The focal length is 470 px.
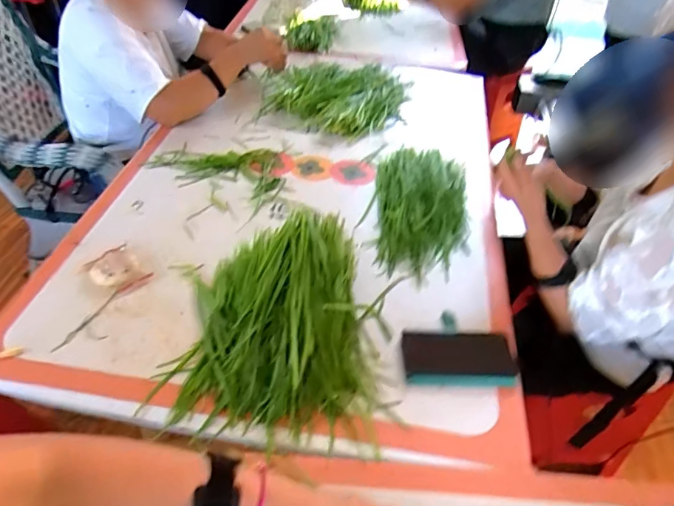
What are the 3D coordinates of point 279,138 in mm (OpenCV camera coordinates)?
(-140, -279, 1156)

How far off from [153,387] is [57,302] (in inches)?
9.84

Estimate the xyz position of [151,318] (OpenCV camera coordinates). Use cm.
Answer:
(-29.7, 10.5, 75.5)

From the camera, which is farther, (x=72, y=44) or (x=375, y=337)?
(x=72, y=44)

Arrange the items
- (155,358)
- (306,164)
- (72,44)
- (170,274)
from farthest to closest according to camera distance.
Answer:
1. (72,44)
2. (306,164)
3. (170,274)
4. (155,358)

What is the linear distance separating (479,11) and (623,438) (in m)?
1.55

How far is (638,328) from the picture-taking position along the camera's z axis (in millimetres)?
756

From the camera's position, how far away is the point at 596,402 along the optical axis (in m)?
1.10

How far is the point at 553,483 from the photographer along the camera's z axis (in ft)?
1.93

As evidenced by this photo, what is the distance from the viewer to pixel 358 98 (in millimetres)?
1227

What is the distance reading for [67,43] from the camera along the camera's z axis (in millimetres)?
1204

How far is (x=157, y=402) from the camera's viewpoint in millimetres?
650

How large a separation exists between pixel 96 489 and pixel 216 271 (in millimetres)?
504

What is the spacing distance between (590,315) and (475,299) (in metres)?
0.19

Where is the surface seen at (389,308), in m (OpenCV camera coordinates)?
(0.087, 0.092, 0.789)

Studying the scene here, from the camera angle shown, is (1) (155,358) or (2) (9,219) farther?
(2) (9,219)

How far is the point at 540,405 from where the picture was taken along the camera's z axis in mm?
1158

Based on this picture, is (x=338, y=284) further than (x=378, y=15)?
No

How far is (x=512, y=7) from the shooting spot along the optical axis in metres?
1.85

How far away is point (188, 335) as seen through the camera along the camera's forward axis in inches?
28.68

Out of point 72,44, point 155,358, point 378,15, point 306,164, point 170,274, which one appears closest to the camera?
point 155,358

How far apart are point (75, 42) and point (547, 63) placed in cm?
209.1

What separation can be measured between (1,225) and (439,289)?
6.878ft
